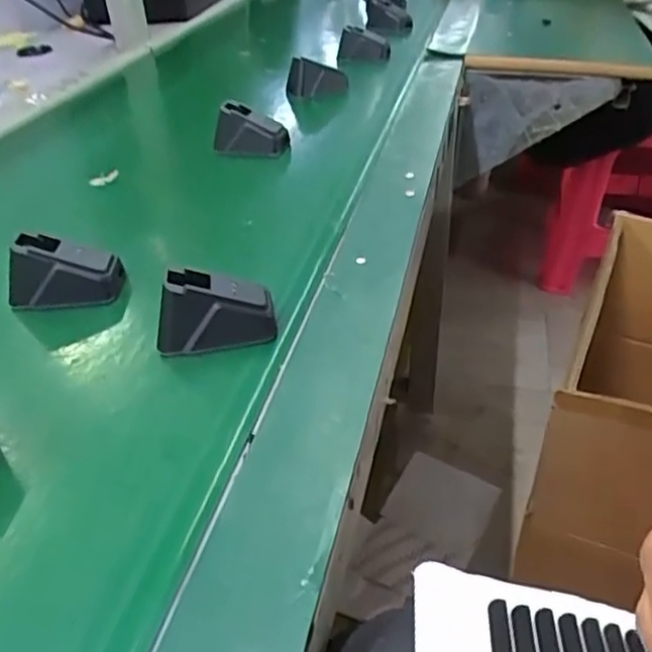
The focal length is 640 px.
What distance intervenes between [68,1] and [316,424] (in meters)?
1.147

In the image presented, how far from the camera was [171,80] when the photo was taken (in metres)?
0.981

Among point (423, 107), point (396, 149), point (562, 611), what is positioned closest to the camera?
point (562, 611)

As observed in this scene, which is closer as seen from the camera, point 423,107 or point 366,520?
point 423,107

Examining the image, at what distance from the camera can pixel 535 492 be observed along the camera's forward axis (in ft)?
2.108

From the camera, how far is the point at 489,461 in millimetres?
1290

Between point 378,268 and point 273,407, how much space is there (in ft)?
0.482

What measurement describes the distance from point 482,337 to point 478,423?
0.884 feet

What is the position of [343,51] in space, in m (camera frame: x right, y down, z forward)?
(0.024, -0.374, 0.876)

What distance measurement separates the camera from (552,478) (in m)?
0.639

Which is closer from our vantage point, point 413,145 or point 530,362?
point 413,145

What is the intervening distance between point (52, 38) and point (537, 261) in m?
1.384

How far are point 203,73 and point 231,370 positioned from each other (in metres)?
0.730

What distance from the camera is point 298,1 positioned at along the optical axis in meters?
1.603

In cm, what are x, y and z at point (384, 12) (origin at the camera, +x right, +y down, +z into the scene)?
(9.6, -51.8, 106.0)

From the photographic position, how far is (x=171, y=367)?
0.366 metres

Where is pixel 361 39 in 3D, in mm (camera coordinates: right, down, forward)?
(48, -381, 855)

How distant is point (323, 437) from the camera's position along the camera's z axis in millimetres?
317

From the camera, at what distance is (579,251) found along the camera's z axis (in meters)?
1.820

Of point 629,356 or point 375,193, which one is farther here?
point 629,356

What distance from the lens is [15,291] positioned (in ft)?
1.356

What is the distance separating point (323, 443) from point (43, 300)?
0.220m

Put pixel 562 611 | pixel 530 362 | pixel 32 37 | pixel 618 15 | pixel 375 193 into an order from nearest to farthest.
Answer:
pixel 562 611 < pixel 375 193 < pixel 32 37 < pixel 618 15 < pixel 530 362
